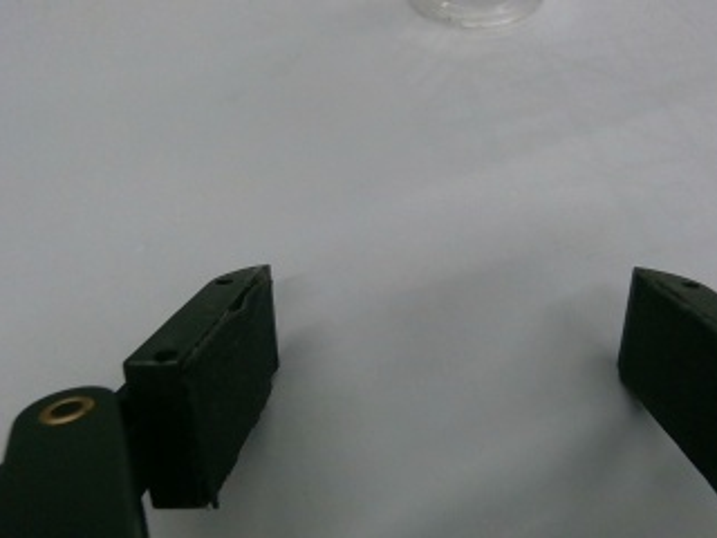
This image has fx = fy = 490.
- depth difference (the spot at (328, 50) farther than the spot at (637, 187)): 4 cm.
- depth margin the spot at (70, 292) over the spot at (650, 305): 5 cm.
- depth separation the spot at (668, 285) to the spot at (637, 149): 5 cm.
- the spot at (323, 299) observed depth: 12 cm.
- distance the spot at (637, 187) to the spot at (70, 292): 15 cm.
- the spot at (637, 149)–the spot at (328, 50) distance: 10 cm.
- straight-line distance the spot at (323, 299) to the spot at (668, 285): 7 cm.
